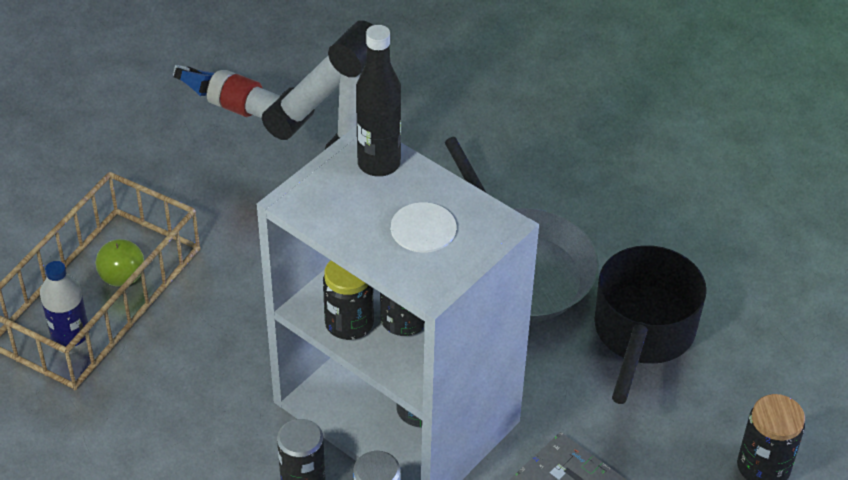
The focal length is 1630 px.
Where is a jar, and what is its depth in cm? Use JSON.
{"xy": [771, 438], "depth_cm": 234.3}
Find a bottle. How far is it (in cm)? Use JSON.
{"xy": [63, 306], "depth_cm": 250.0}
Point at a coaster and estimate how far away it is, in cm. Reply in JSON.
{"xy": [423, 227], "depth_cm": 216.8}
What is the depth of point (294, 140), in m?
2.92
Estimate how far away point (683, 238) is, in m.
2.77
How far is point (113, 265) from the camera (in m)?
2.63
